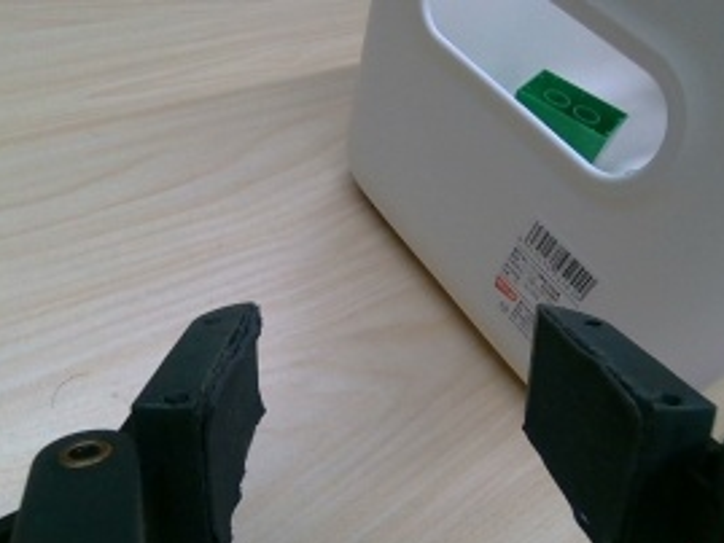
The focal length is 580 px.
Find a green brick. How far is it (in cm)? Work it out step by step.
Location: (582, 119)
Endpoints: (531, 79), (608, 138)
Size in pixels = sqrt((608 - 531)^2 + (138 - 79)^2) = 97 px
True size ≈ 4.8 cm
Depth = focal length * true size / size in pixels = 580 * 4.8 / 97 = 28.7 cm
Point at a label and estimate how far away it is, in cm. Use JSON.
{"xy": [542, 275], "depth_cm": 16.7}
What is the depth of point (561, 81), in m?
0.282
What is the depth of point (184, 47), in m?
0.296
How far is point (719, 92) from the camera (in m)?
0.112
